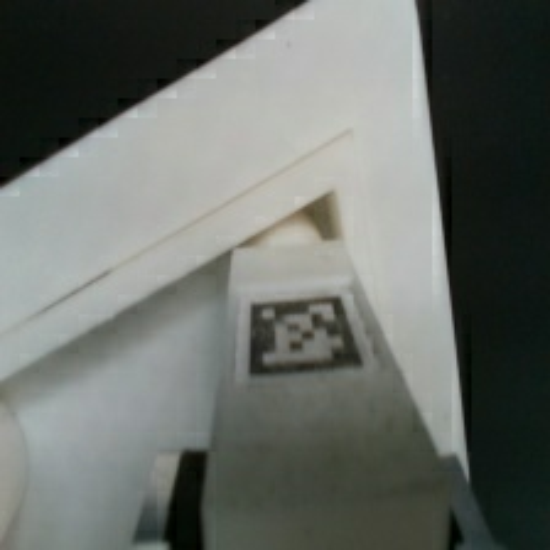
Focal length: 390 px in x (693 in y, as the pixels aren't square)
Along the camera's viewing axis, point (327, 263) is 97 millimetres out.
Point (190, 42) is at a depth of 122 millimetres.
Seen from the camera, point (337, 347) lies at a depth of 72 millimetres.
